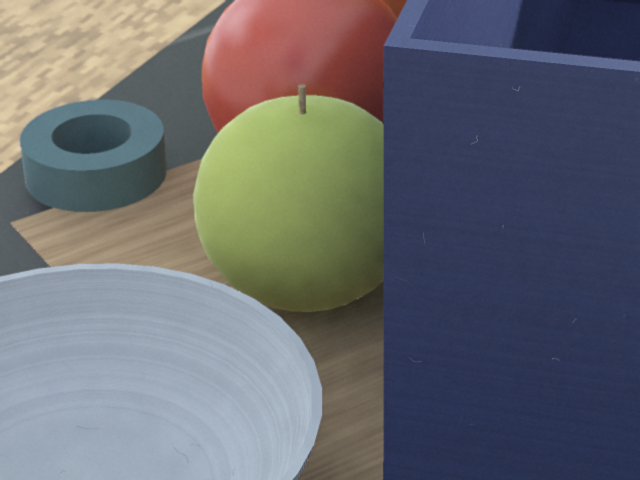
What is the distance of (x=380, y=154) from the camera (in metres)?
0.558

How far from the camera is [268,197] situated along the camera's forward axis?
545mm

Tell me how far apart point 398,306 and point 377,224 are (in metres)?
0.128

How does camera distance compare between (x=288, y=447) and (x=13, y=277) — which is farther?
(x=13, y=277)

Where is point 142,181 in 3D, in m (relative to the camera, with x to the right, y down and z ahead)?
(-0.070, -0.023, 0.651)

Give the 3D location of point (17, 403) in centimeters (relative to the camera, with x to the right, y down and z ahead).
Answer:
(-9.8, 5.3, 53.7)

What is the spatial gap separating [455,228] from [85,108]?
0.303 meters

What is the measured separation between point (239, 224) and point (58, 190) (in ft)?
0.396

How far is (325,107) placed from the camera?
56.7 cm

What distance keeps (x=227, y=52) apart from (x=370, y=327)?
0.124 metres

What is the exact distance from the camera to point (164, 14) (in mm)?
2992

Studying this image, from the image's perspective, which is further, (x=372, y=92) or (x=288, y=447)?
(x=372, y=92)

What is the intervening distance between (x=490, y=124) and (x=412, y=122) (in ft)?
0.062

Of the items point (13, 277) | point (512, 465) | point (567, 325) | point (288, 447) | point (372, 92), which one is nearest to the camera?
point (567, 325)

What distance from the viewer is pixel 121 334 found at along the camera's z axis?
0.549 meters

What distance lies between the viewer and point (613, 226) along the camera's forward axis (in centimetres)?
39.7

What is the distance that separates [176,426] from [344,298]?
0.252 ft

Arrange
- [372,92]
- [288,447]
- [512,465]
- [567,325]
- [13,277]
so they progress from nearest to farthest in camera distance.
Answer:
[567,325]
[512,465]
[288,447]
[13,277]
[372,92]

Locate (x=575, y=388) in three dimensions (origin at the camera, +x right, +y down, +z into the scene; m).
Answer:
(0.066, 0.038, 0.426)

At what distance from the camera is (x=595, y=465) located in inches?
17.24

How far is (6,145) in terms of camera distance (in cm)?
260.5

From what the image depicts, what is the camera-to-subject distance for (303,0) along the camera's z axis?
626mm

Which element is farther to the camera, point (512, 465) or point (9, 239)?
point (9, 239)
